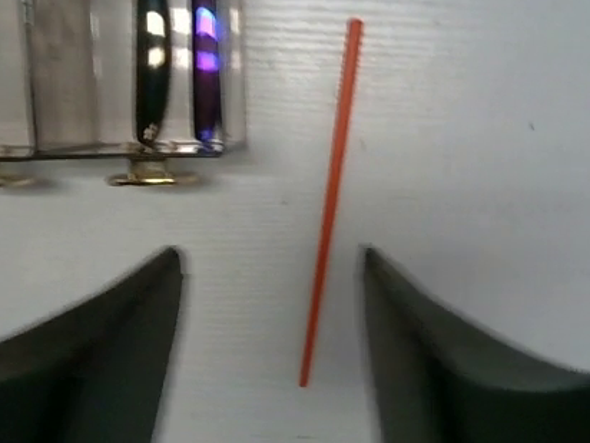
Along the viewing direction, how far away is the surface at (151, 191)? 0.290 metres
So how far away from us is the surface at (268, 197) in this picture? 0.286 metres
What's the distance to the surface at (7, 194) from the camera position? 0.297 metres
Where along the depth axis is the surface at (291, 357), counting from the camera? 0.300 metres
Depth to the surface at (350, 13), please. 0.266 metres
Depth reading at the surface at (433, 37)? 0.265 metres
